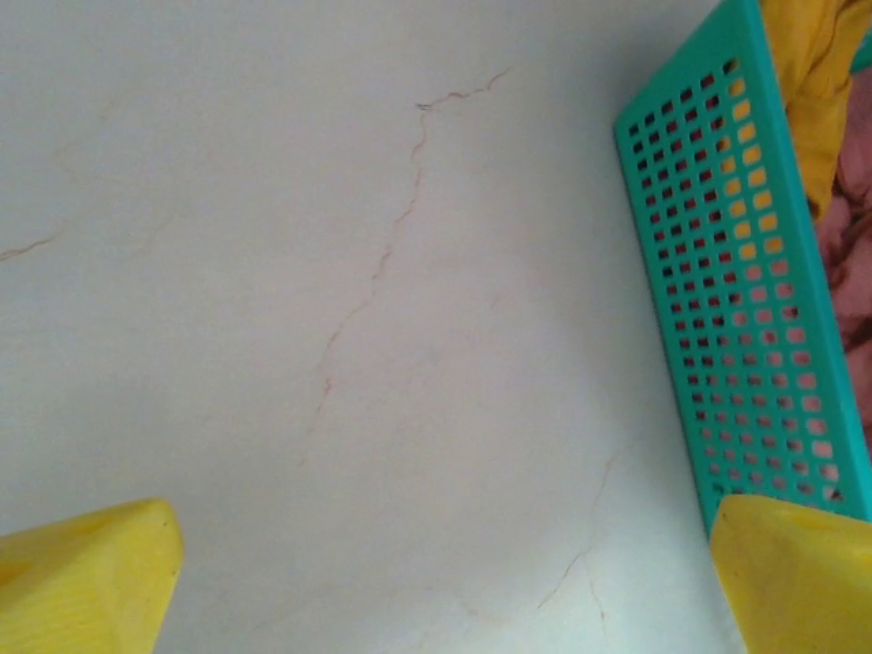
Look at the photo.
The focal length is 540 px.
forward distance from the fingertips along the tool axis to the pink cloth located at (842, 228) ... 272 millimeters
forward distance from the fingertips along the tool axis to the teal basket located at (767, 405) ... 146 millimeters
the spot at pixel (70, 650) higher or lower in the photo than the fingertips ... Lower
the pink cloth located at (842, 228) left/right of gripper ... Right
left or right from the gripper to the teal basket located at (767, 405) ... Right
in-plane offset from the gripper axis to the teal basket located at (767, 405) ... Right: 157 millimeters, down: 73 millimeters
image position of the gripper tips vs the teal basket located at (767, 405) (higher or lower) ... Lower
